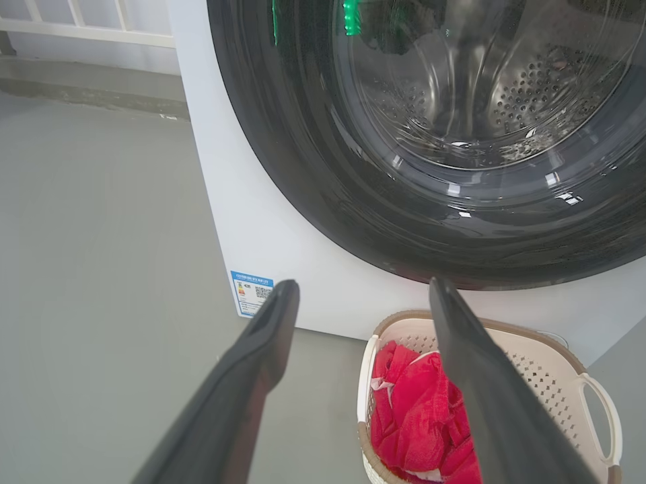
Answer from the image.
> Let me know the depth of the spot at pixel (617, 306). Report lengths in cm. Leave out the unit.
37.0
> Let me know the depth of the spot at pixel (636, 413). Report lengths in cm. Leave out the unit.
48.8
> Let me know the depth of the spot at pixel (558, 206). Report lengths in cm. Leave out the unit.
34.2
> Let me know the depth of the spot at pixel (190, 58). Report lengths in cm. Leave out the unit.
32.0
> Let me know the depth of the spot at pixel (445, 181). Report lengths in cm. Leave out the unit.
38.1
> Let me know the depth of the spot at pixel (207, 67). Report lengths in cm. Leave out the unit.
32.3
